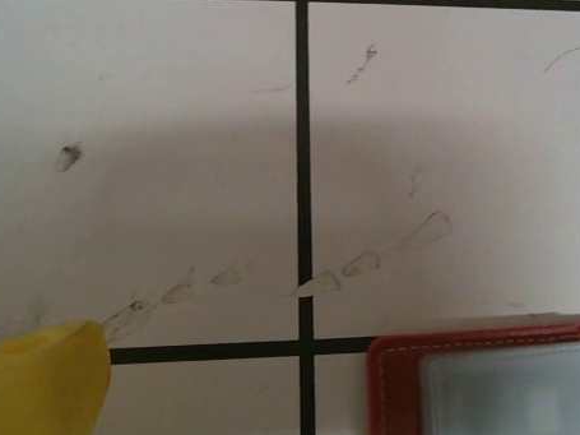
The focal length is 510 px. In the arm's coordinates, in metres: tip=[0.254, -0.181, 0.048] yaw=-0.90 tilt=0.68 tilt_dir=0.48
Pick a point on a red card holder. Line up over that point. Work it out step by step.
Red card holder: at (394, 356)
Where the gripper would land: (330, 325)
Gap right in the picture ~ 0.017 m
Gap up in the picture ~ -0.009 m
Picture right, in the arm's axes = (cos(yaw), sin(yaw)) = (cos(-0.90), sin(-0.90)) = (0.622, -0.783)
Picture up, in the arm's axes = (-sin(yaw), cos(yaw)) = (0.783, 0.622)
Move = gap right * picture right + gap up * picture up = 0.017 * (0.622, -0.783) + (-0.009) * (0.783, 0.622) = (0.004, -0.019) m
Target = tip + move = (0.254, -0.181) + (0.004, -0.019) = (0.258, -0.200) m
Length of the move = sqrt(0.004**2 + (-0.019)**2) = 0.019 m
Lined up before the move (within 0.02 m)? 0.019 < 0.02, so yes
